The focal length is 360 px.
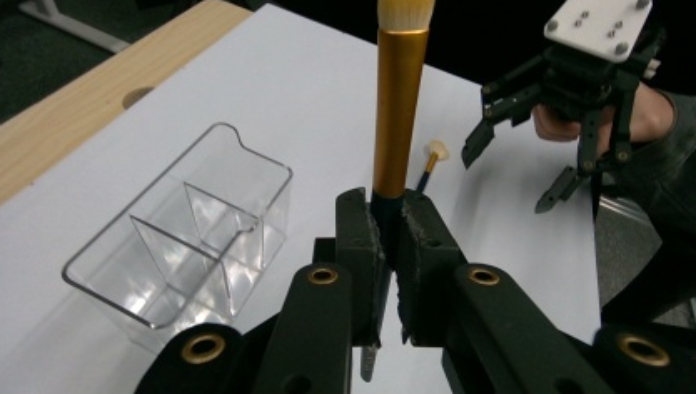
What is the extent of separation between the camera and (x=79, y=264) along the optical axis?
0.178 meters

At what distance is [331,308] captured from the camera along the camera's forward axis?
62 mm

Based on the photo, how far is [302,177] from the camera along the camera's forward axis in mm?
358

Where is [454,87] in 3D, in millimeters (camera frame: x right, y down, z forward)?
(148, -151, 500)

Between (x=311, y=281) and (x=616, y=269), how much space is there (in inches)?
56.22

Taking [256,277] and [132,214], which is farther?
[256,277]

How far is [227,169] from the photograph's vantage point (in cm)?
27.3

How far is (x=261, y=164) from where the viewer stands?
25.7 centimetres

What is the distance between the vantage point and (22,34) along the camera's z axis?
4.578ft

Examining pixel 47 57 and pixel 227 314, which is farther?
pixel 47 57

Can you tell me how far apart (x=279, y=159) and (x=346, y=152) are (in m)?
0.072

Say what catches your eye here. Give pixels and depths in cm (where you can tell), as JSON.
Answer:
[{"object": "makeup brush", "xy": [399, 102], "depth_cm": 7.5}, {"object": "clear divided organiser box", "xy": [187, 246]}]

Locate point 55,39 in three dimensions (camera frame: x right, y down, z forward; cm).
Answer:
(-114.9, -62.0, 141.5)

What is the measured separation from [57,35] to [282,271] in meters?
1.720

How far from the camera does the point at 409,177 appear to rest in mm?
385

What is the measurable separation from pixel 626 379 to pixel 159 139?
15.38 inches

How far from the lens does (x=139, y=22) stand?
1.566 metres

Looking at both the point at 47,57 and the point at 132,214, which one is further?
the point at 47,57
